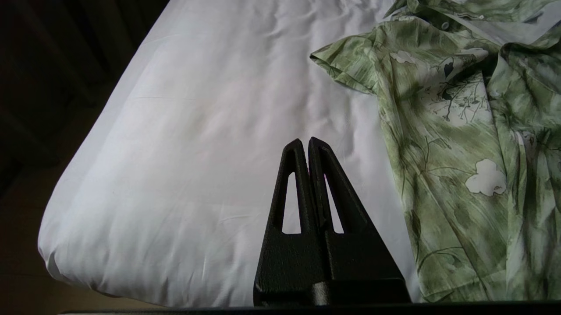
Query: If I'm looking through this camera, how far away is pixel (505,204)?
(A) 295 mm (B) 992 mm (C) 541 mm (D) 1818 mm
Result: (A)
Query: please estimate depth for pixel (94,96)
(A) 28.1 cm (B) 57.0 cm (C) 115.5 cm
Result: (C)
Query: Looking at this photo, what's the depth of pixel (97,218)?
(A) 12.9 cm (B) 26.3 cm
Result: (B)
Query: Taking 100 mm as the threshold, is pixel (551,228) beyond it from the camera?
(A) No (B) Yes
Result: (B)
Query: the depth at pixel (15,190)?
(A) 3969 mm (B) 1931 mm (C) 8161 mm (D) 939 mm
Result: (D)
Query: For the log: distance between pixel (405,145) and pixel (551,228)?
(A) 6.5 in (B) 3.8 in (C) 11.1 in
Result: (A)
